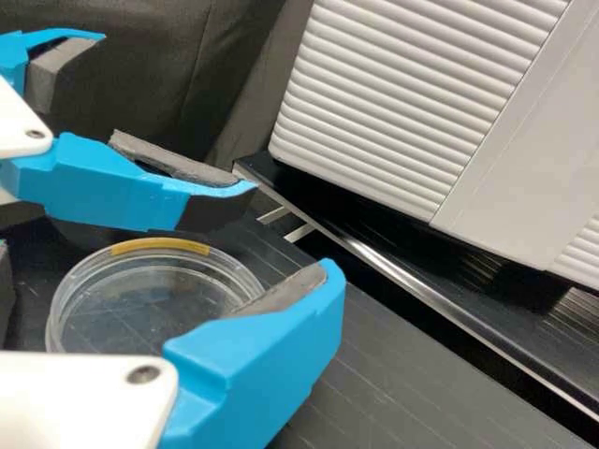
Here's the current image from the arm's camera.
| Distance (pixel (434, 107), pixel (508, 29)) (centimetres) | 5.9 |
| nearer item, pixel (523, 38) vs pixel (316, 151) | pixel (523, 38) |
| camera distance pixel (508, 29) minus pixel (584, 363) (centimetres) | -9.4 |
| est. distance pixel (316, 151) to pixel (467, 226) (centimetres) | 13.4 |
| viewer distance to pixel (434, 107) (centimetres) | 27.7 |
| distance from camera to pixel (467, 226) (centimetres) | 32.6 |
